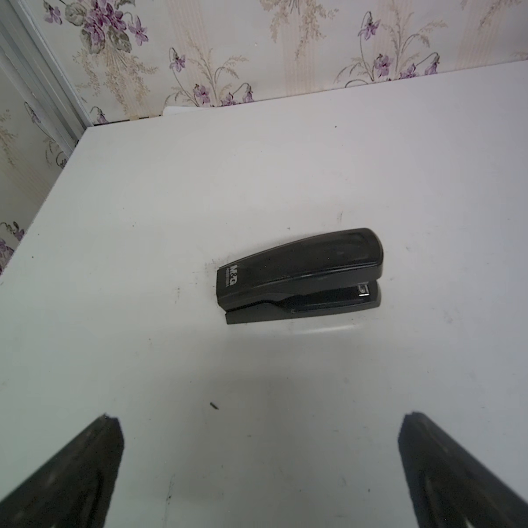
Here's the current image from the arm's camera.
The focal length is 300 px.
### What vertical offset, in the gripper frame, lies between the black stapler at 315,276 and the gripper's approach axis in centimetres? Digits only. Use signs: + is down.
-0.4

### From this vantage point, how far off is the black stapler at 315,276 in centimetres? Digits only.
16.9

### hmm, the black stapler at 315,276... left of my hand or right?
right

